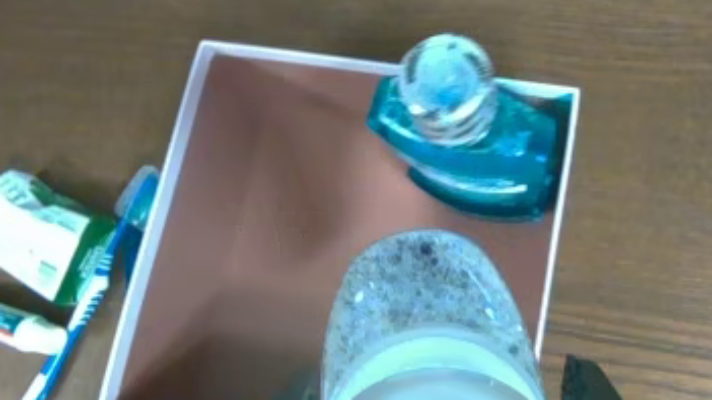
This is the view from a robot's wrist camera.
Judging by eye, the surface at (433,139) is 23.6 centimetres from the camera.
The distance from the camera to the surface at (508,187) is 27.9 centimetres.
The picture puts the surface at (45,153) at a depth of 47.1 centimetres.
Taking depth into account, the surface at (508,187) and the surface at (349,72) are 10.4 centimetres apart.
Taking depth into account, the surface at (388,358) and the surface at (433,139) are 15.6 centimetres apart.
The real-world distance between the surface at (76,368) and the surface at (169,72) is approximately 20.0 centimetres.
